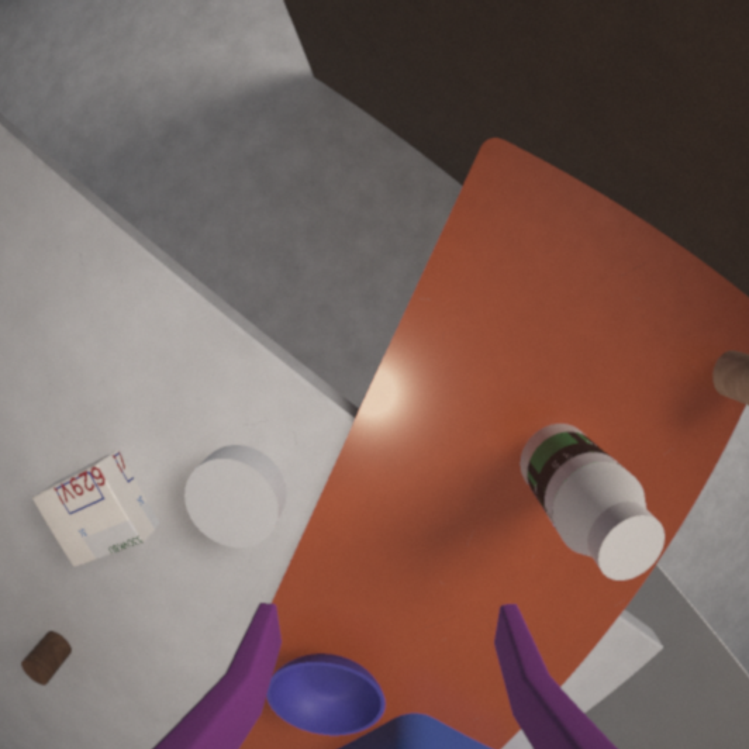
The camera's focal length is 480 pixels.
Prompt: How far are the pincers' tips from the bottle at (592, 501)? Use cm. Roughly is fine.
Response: About 11 centimetres from the bottle at (592, 501).

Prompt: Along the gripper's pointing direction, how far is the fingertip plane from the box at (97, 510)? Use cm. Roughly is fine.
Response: The box at (97, 510): 12 centimetres.

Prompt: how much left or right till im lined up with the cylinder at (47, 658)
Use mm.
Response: It comes to 275 millimetres left.

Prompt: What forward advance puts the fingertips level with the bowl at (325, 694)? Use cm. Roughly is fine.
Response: 14 centimetres along the approach axis.

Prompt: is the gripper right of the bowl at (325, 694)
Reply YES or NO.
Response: YES

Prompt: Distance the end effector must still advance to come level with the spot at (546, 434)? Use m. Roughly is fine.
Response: About 0.14 metres, forward only.

